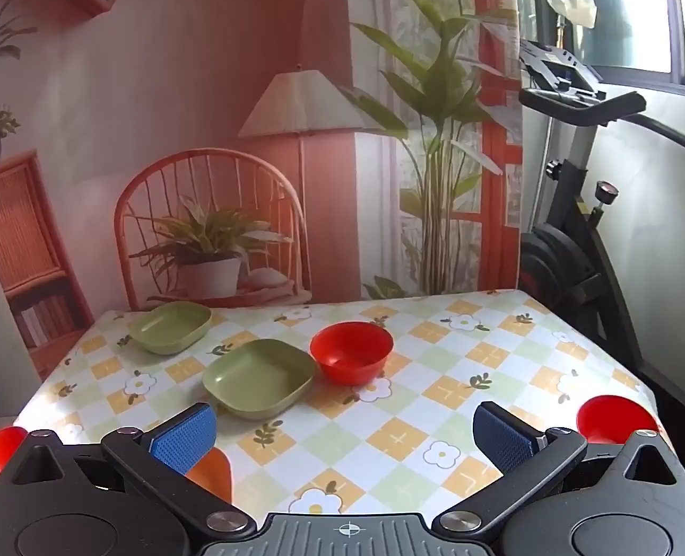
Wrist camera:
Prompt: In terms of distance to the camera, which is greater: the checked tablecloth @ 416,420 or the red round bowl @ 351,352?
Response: the red round bowl

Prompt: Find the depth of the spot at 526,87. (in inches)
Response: around 33.4 inches

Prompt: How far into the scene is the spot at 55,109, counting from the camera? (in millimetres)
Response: around 647 millimetres

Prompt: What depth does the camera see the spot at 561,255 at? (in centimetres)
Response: around 95.2 centimetres

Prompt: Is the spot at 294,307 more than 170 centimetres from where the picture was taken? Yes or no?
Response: no

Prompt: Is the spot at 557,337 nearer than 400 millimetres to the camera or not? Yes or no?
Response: no

